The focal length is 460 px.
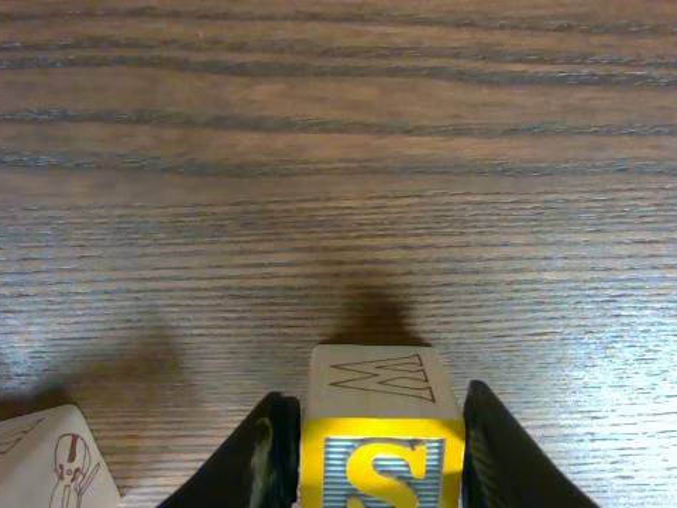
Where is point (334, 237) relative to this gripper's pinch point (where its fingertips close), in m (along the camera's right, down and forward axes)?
(-0.005, -0.038, 0.011)

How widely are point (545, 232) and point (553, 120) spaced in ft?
0.08

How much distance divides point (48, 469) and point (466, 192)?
0.11m

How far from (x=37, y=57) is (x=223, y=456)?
91mm

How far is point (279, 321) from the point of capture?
0.11 metres

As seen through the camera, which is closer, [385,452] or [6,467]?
[385,452]

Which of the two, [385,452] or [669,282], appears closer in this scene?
[385,452]

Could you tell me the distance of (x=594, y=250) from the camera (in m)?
0.10

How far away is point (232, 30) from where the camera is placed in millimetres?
97

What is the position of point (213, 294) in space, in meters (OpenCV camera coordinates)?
(-0.029, 0.010, 0.110)

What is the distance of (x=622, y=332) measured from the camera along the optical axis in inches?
4.30

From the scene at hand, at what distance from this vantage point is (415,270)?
0.11 m

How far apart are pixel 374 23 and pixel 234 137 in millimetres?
38

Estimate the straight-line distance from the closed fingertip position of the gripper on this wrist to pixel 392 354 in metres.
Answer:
0.01

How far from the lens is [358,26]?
0.10 m

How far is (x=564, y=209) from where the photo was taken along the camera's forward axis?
0.10 meters

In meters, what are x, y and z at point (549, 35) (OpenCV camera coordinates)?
(0.045, -0.047, 0.095)

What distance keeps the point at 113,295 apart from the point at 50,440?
0.04 meters

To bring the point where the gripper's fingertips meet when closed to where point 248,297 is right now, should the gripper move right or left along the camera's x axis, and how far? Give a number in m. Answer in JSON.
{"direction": "left", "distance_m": 0.026}

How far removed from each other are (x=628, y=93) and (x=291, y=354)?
9.8 centimetres

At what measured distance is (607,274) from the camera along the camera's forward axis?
0.348 ft

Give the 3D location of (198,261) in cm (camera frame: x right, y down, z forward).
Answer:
(-3.2, 0.2, 10.9)

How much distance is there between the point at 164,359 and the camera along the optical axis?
11.4 centimetres

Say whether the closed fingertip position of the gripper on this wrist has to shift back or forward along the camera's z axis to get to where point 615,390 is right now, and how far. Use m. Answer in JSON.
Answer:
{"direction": "forward", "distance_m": 0.018}

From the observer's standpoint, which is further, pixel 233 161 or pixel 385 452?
pixel 233 161
